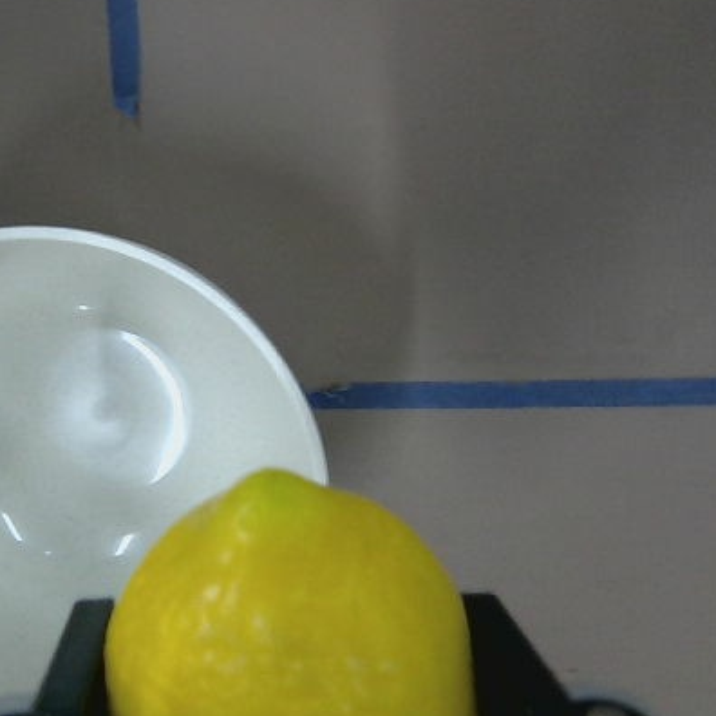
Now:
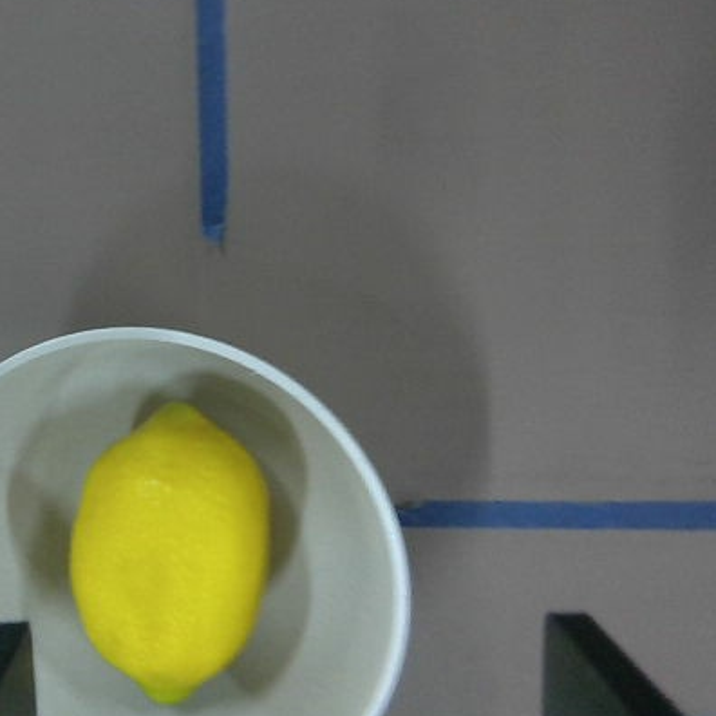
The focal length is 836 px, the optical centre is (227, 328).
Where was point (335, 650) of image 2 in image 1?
hidden
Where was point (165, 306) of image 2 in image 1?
[78, 186]
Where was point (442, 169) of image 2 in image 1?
[371, 33]
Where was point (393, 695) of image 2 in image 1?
hidden
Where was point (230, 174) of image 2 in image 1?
[143, 39]
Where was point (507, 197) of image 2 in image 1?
[440, 65]
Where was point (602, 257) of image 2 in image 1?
[537, 130]
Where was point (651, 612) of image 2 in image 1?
[571, 486]
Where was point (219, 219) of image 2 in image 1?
[133, 89]
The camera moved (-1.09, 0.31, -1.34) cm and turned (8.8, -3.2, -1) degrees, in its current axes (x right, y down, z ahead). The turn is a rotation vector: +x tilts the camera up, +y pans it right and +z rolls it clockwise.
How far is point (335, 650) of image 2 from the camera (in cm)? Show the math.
In image 1: hidden, so can't triangulate
Estimated depth ≈ 26.3 cm
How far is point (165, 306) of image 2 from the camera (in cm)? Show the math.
In image 1: (78, 186)
Lens distortion: small
Without the rotation = (78, 186) rotated by (-8.8, 3.2, 1) degrees = (129, 314)
Parallax in x = 129 - 165 = -36 px
Pixels from centre = 129 - 227 = -98 px
Depth = (focal length × move right - pixels from centre × move ahead) / parallax = (836 × (-1.09) - (-98) × (-1.34)) / (-36) = (-911.24 - 131.32) / (-36) = -1042.56 / (-36) = 29.0 cm
